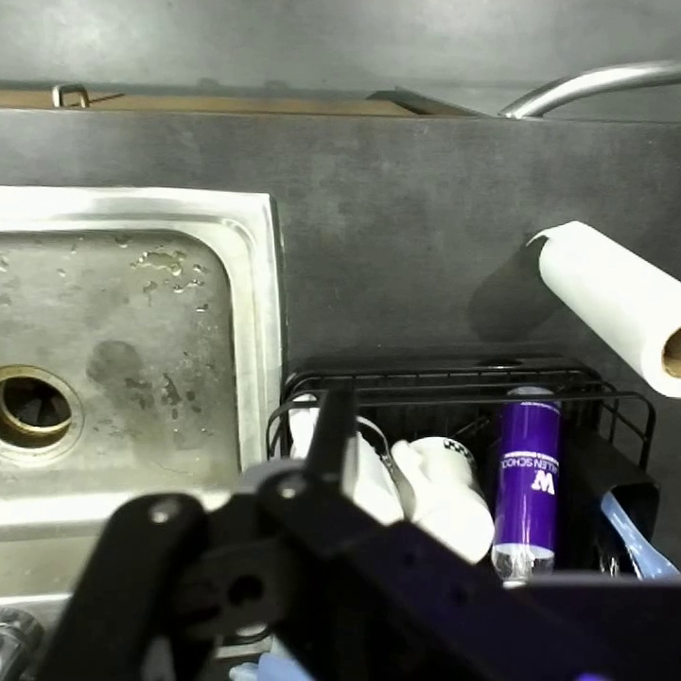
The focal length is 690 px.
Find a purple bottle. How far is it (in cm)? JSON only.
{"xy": [529, 483], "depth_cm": 53.1}
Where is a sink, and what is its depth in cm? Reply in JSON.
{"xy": [260, 322], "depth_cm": 59.0}
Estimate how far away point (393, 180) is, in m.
0.568
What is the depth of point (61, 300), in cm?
68.8
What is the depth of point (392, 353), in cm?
62.4
